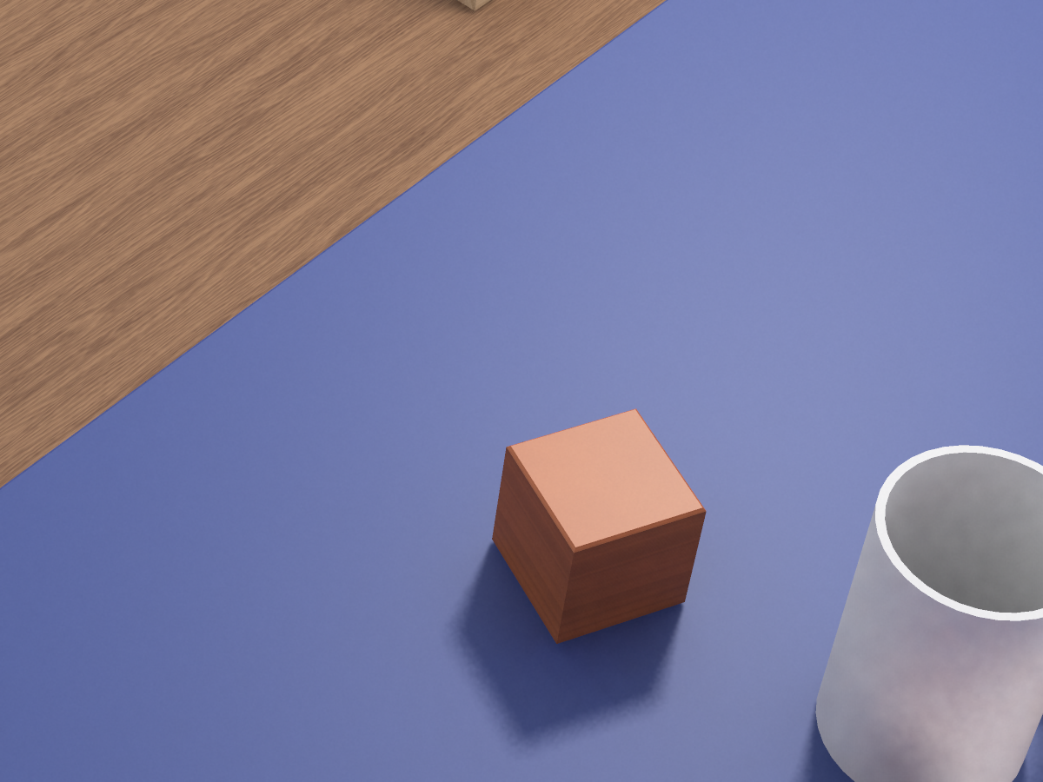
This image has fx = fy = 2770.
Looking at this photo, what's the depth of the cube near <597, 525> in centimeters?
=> 88.8
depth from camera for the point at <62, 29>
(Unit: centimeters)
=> 247.0
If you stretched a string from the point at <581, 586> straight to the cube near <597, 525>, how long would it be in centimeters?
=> 2.2
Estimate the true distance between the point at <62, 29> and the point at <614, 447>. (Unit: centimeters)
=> 165.4
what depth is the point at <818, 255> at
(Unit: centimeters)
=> 106.0
